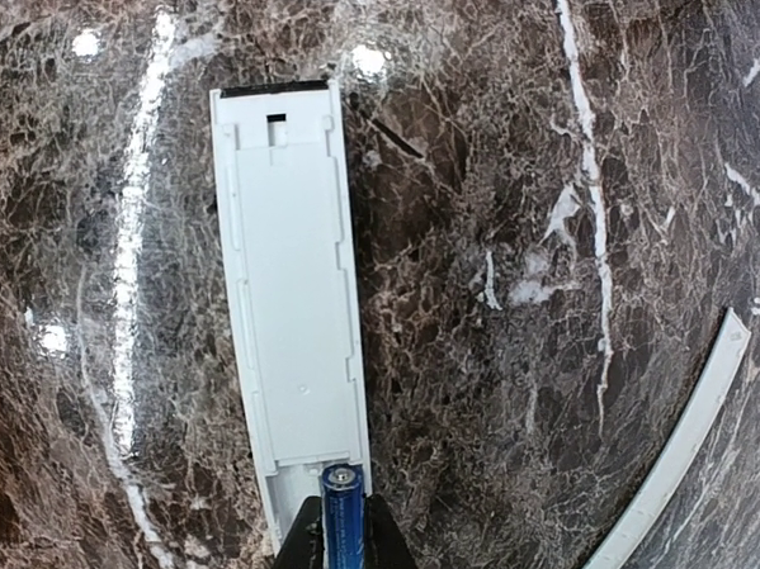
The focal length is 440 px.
**Question:** Leave the leftmost of the two items and take the other. Which one gets taken, the battery located at (x=344, y=491) or the strip located at (x=668, y=472)?
**Answer:** The strip

**Question:** Would an on-camera flash light the battery located at (x=344, y=491) less strongly than the strip located at (x=668, y=472)?
**Answer:** No

**Question:** In a nearest-first ordering of the battery located at (x=344, y=491) and the strip located at (x=668, y=472) by distance from the camera, would placing the strip located at (x=668, y=472) first be correct or wrong?
**Answer:** Wrong

**Question:** To list the battery located at (x=344, y=491) after the strip located at (x=668, y=472) when naming things across the image from one edge to the other, which edge, right or left, do you begin at?
**Answer:** Right

